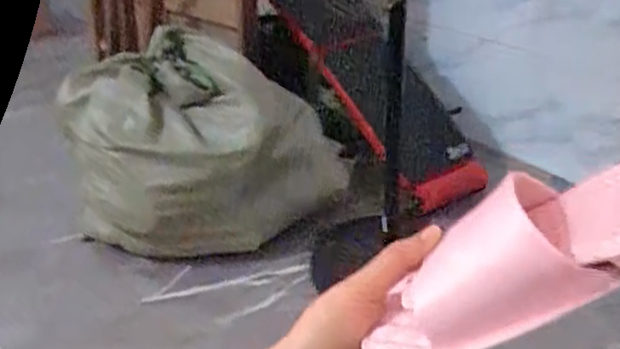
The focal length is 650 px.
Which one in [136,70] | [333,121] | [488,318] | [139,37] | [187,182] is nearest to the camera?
[488,318]

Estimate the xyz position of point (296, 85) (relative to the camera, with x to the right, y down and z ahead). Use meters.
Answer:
(-0.047, -0.315, 2.307)

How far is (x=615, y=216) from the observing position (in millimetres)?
314

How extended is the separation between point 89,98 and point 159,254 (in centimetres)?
44.8

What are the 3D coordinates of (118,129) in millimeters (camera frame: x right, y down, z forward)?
(-475, -111, 1616)

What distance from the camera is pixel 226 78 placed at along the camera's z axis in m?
1.718

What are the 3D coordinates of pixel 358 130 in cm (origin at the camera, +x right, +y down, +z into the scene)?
(15.2, -13.9, 205.9)

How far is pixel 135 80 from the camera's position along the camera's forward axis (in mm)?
1846

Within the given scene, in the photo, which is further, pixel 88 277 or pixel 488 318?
pixel 88 277

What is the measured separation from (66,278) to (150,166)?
0.656 m

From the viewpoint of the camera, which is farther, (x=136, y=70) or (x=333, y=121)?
(x=333, y=121)

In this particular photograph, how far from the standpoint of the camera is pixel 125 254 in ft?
5.941

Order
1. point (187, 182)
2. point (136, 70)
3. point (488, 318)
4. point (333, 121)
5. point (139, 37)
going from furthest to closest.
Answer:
1. point (139, 37)
2. point (333, 121)
3. point (136, 70)
4. point (187, 182)
5. point (488, 318)

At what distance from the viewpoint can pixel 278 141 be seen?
162.5 centimetres

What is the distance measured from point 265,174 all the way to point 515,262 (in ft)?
4.537

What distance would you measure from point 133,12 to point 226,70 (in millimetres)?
832

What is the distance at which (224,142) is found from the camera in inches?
65.77

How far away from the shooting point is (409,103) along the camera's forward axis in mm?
1921

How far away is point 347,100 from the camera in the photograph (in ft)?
6.758

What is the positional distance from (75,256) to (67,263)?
0.048m

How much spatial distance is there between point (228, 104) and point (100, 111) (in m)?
0.318

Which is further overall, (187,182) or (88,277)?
(88,277)

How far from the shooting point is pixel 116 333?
6.206 feet
